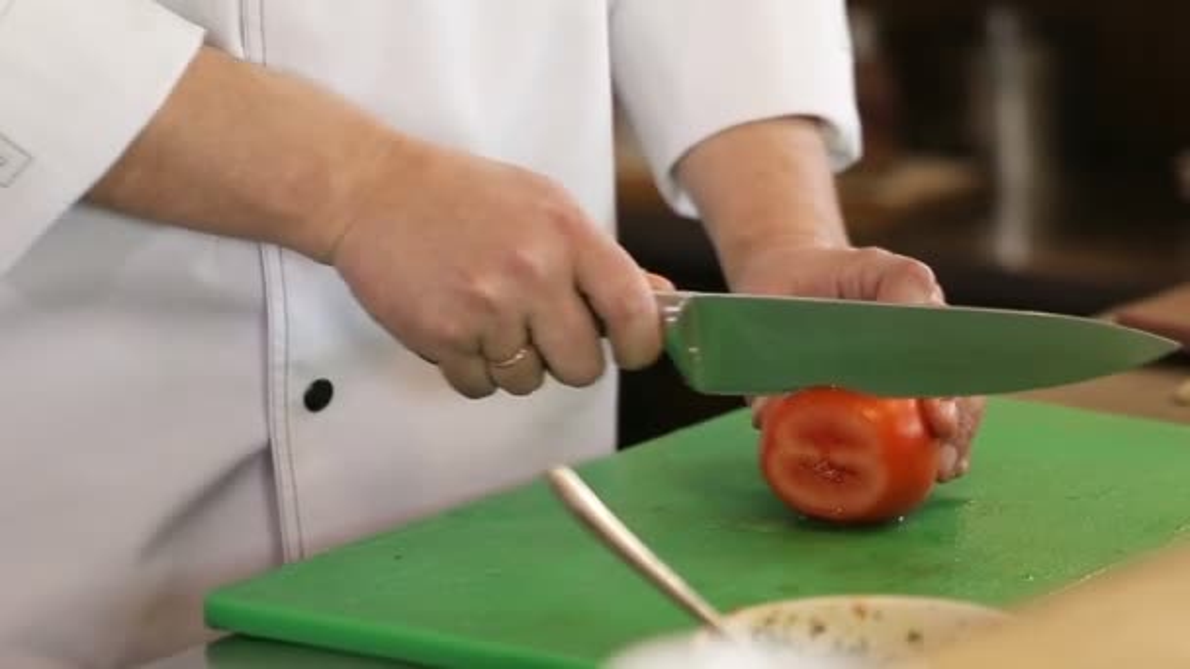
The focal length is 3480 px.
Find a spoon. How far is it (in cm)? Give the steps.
Pixel: (631, 546)
Edge pixels: (549, 472), (731, 636)
Span in the image = √((731 − 549)² + (636 − 472)²) = 245 px
Actual span ≈ 8.6 cm
Distance from the camera = focal length × actual span / span in the image = 3480 × 8.6 / 245 = 122.2 cm
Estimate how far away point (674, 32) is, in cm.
169.3
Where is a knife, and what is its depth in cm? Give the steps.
Pixel: (887, 347)
Edge pixels: (668, 339), (1173, 351)
Span in the image = √((1173 − 668)² + (351 − 339)²) = 505 px
Actual span ≈ 20.6 cm
Distance from the camera = focal length × actual span / span in the image = 3480 × 20.6 / 505 = 142.0 cm
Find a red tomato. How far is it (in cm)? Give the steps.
Pixel: (848, 454)
Edge pixels: (762, 441), (936, 468)
Span in the image = √((936 − 762)² + (468 − 441)²) = 176 px
Actual span ≈ 7.4 cm
Distance from the camera = focal length × actual span / span in the image = 3480 × 7.4 / 176 = 146.3 cm
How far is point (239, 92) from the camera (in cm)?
141.4
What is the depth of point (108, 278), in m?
1.481
